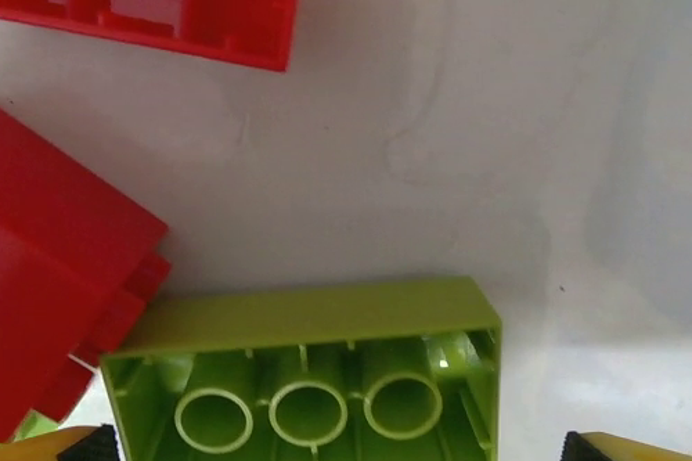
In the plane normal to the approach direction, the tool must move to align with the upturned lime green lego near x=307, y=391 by 0.6 cm left and 0.7 cm up.
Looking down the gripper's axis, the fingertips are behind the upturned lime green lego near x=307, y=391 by 0.8 cm.
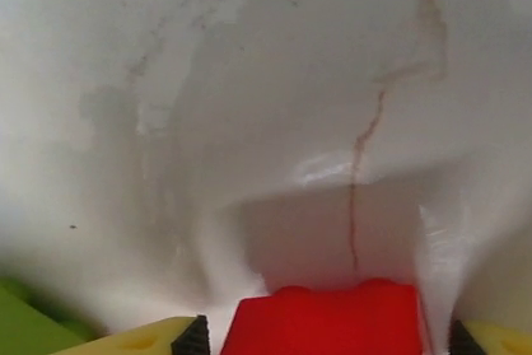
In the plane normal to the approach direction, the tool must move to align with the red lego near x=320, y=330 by 0.2 cm left and 1.3 cm up.
